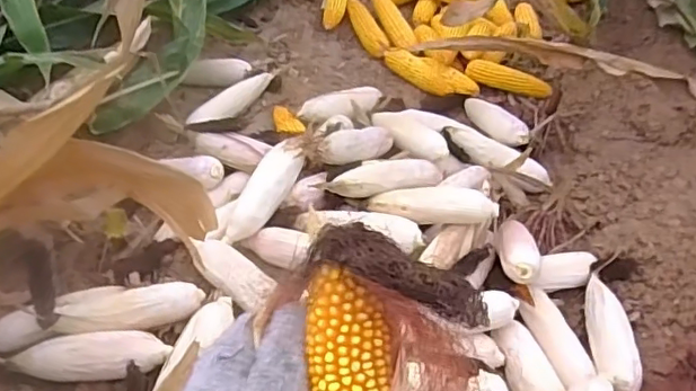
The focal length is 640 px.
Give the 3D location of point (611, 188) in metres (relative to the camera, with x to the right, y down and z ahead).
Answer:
(0.475, -0.012, 1.152)

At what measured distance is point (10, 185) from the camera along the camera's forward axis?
596 mm

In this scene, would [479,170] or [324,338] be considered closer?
[324,338]

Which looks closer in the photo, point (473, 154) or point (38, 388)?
point (38, 388)

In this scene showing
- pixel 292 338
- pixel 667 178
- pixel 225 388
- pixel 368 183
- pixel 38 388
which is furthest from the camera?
pixel 667 178

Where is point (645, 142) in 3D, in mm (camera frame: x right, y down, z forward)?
(562, -100, 1210)

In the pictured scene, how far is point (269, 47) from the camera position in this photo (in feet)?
4.66

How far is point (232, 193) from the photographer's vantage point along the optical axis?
1054 millimetres

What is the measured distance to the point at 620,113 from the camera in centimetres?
128.1

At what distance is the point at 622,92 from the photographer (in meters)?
1.32

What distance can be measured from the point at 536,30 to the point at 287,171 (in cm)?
82.7

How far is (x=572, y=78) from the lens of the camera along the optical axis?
1.40 meters

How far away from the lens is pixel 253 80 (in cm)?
126.1

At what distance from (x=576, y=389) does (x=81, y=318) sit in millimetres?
653

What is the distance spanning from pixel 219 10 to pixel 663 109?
0.98 metres

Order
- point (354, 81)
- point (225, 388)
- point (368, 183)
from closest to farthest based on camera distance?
point (225, 388), point (368, 183), point (354, 81)

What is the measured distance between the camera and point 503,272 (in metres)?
0.97

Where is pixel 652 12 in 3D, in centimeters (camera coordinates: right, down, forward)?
(67.9, -40.8, 143.3)

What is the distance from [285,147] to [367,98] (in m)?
0.29

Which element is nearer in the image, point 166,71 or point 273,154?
point 273,154

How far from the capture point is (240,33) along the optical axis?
1398 mm

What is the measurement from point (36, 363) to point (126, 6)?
50.7 centimetres

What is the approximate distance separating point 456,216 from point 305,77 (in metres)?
0.55
